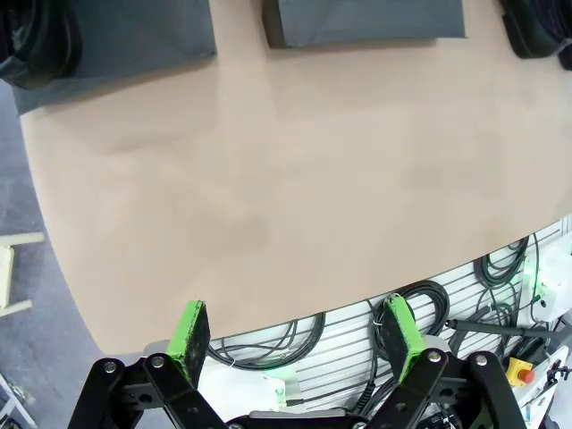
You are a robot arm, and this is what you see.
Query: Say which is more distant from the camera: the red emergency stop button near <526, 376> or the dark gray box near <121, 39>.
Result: The red emergency stop button.
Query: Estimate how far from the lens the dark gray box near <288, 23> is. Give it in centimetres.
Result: 25.7 cm.
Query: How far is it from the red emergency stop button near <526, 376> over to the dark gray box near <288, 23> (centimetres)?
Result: 93.4 cm.
